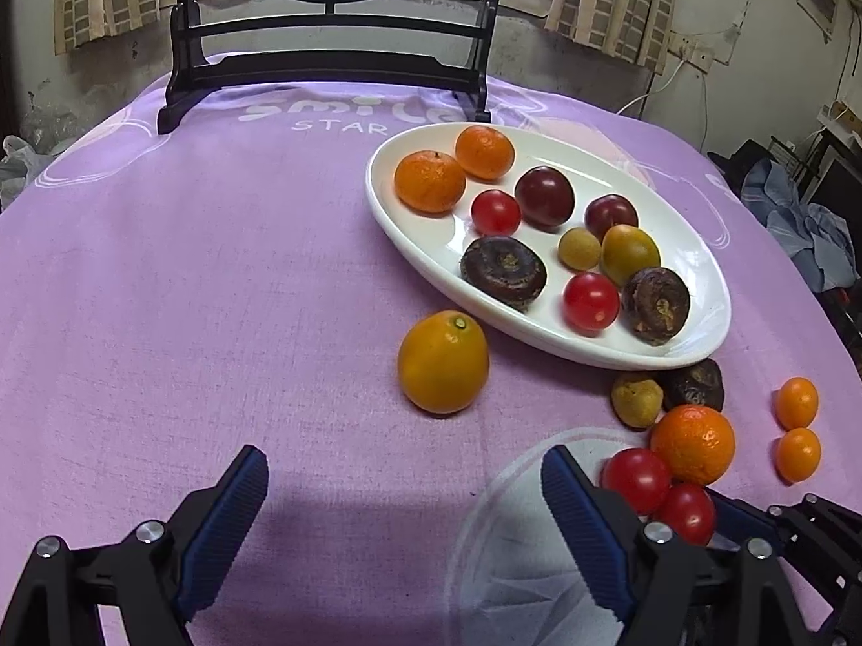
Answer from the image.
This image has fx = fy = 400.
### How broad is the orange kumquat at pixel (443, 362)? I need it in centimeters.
3.5 cm

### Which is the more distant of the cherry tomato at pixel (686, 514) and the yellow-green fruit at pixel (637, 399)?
The yellow-green fruit

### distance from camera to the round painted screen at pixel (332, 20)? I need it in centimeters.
31.3 cm

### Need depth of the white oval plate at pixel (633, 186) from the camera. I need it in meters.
0.285 m

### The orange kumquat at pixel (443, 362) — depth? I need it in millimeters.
142 mm

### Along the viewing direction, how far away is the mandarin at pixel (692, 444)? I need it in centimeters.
13.3 cm

